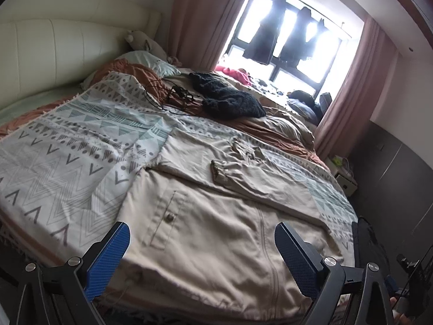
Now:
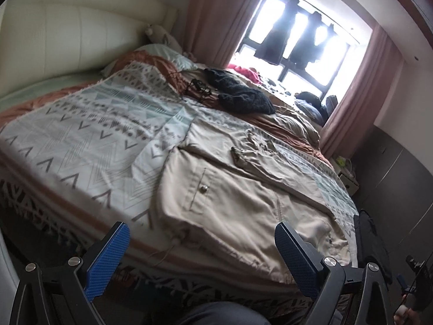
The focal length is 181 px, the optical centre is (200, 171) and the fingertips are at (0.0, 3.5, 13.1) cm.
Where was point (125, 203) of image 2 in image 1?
[81, 239]
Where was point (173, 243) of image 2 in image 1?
[128, 285]
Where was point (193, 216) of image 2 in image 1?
[153, 252]
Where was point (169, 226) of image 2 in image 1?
[122, 267]
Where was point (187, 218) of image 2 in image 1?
[146, 256]
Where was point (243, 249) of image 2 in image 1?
[211, 288]
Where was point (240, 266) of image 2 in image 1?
[204, 307]
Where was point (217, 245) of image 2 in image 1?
[175, 288]
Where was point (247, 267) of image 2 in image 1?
[213, 309]
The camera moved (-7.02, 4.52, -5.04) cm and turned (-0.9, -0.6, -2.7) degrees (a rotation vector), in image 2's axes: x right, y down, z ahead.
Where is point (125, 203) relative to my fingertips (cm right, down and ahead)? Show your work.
In image 1: (81, 239)
Lens distortion: too large to triangulate
Estimated depth ≈ 29.3 cm
Right of the camera ≈ -13.1 cm
Down from the camera ≈ 5.6 cm
From the fingertips = (right, down, depth) - fingertips = (-13.1, 5.6, 29.3) - (0.0, 3.5, 13.1) = (-13.1, 2.1, 16.2) cm
Between the fingers? no
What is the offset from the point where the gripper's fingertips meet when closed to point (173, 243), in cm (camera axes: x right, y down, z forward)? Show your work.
In image 1: (128, 285)
Lens distortion: too large to triangulate
Estimated depth ≈ 27.3 cm
Right of the camera ≈ -4.3 cm
Down from the camera ≈ 11.7 cm
From the fingertips = (right, down, depth) - fingertips = (-4.3, 11.7, 27.3) - (0.0, 3.5, 13.1) = (-4.3, 8.2, 14.2) cm
Between the fingers? no
